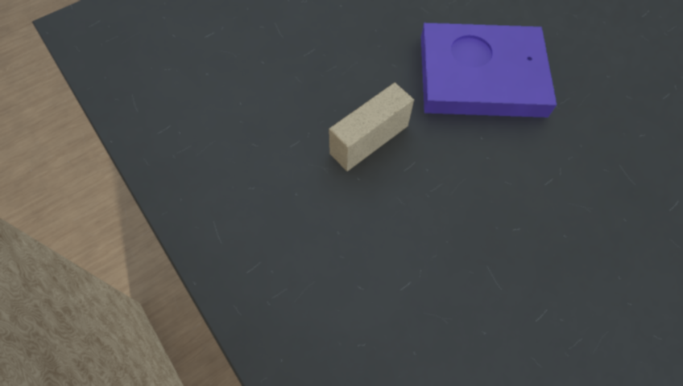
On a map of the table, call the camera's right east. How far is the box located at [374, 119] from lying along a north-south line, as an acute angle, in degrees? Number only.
49
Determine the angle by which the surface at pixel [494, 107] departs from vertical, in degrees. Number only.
0
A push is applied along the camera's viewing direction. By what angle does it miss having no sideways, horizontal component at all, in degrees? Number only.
26
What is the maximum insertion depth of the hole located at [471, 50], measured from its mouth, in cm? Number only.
0.4
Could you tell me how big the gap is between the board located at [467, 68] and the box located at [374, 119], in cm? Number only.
2.1
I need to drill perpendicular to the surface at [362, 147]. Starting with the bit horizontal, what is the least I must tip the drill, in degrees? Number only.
0
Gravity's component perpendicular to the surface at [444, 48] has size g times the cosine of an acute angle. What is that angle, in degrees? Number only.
0
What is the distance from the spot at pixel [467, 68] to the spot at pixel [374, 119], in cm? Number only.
11.2
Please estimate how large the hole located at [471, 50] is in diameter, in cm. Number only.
3.8
